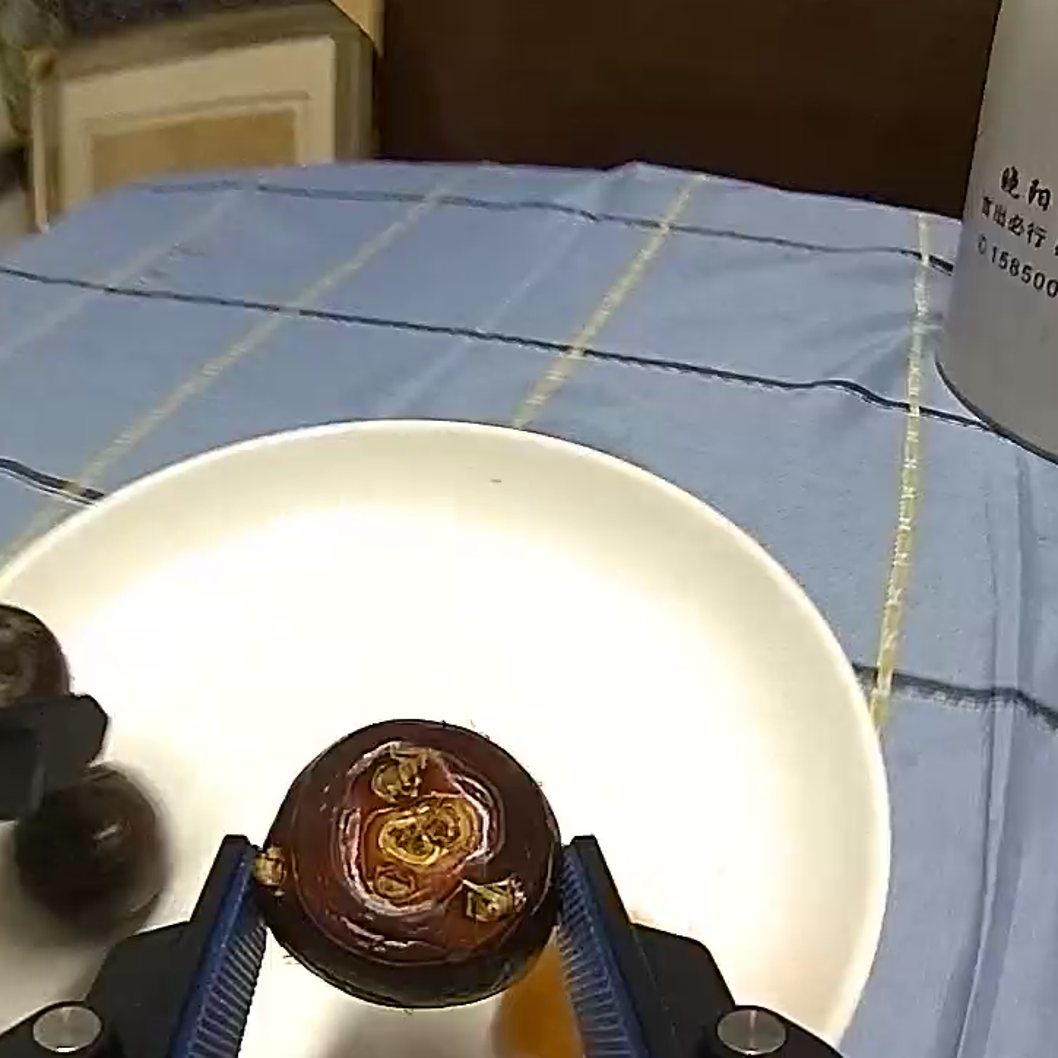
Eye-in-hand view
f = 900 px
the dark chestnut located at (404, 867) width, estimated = 3.8 cm
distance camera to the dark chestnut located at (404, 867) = 11.0 cm
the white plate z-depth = 27.9 cm
